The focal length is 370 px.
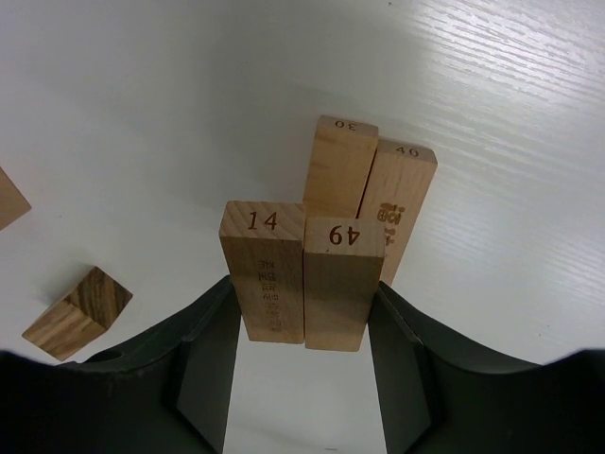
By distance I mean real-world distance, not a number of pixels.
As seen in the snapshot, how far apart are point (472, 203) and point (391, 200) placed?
1.61 inches

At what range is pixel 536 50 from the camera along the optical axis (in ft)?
0.429

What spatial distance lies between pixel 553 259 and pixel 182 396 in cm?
17.8

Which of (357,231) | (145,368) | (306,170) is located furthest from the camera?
(306,170)

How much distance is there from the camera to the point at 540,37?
0.128m

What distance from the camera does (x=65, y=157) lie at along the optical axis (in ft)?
0.601

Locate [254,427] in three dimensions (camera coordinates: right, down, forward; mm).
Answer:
(-46, 163, 308)

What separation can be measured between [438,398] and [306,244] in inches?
2.26

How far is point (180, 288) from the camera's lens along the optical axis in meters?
0.225

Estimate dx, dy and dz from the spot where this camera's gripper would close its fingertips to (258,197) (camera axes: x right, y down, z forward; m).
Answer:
(-0.022, -0.038, 0.032)

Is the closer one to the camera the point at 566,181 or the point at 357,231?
the point at 357,231

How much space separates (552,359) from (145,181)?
25.2cm

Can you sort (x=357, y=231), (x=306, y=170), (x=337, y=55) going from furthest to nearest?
(x=306, y=170)
(x=337, y=55)
(x=357, y=231)

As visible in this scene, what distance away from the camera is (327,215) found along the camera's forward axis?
164 millimetres

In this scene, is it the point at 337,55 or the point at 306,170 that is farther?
the point at 306,170

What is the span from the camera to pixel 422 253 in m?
0.186

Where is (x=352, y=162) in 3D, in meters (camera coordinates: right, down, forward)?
(0.017, -0.028, 0.148)

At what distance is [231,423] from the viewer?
0.309 meters

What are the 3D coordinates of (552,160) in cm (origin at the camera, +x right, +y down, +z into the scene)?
(10.0, -2.9, 15.2)

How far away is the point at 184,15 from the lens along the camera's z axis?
0.459 feet

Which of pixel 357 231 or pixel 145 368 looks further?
pixel 357 231

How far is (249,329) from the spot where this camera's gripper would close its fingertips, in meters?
0.029

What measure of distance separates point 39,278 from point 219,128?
17.3cm

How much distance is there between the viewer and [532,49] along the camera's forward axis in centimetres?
13.1

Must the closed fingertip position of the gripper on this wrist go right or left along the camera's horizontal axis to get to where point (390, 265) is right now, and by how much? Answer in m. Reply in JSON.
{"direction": "right", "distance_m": 0.041}

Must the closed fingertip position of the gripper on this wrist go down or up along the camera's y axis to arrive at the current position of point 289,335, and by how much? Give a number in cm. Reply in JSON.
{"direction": "down", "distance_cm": 2.1}
